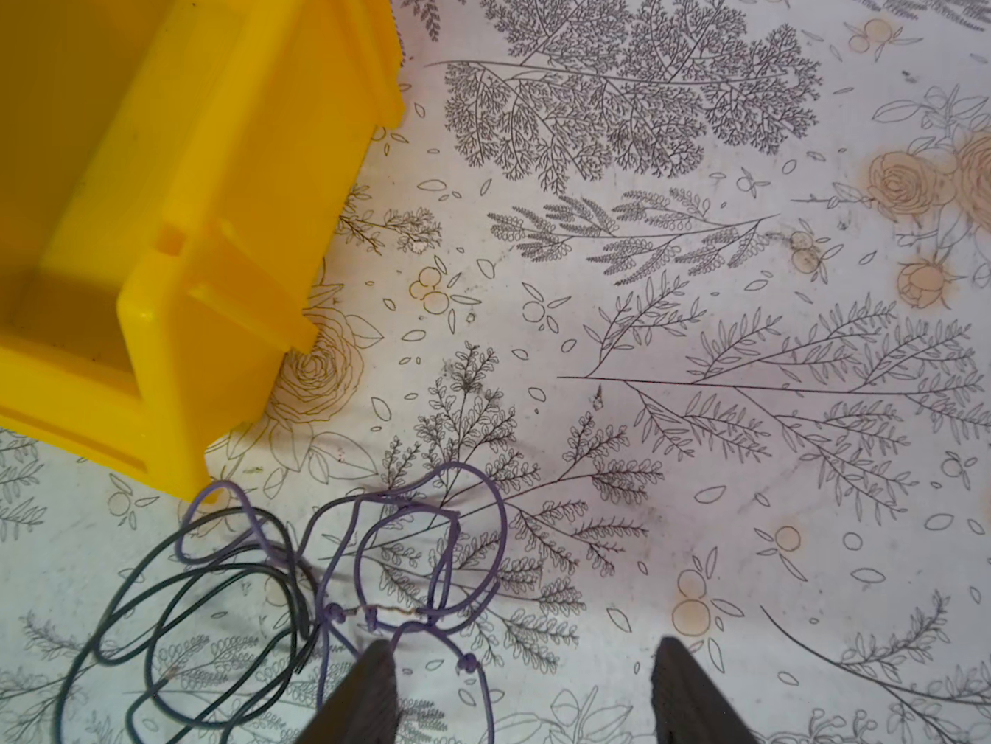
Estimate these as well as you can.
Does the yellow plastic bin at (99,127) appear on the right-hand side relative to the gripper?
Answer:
No
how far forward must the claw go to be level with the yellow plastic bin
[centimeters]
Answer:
15.0 cm
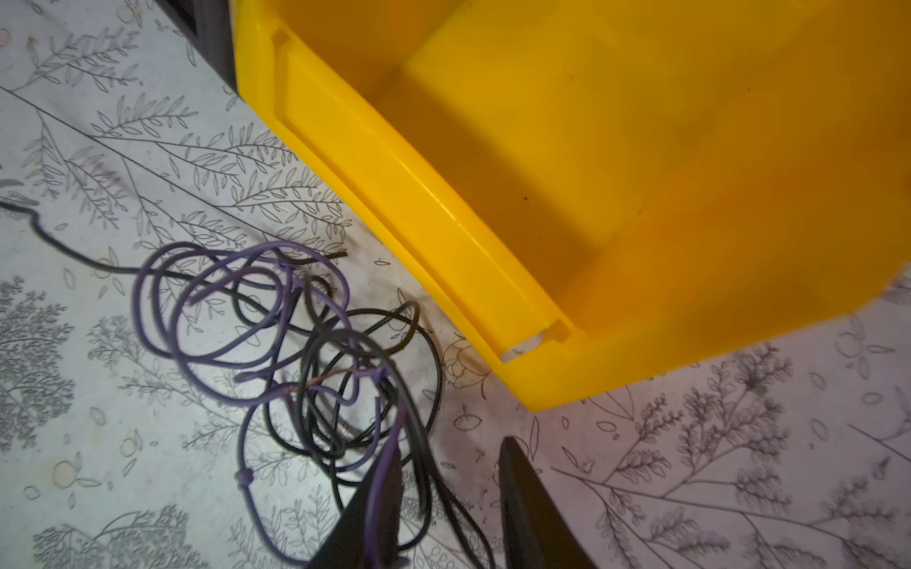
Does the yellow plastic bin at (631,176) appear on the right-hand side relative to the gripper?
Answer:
Yes
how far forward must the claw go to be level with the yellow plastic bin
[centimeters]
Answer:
5.9 cm
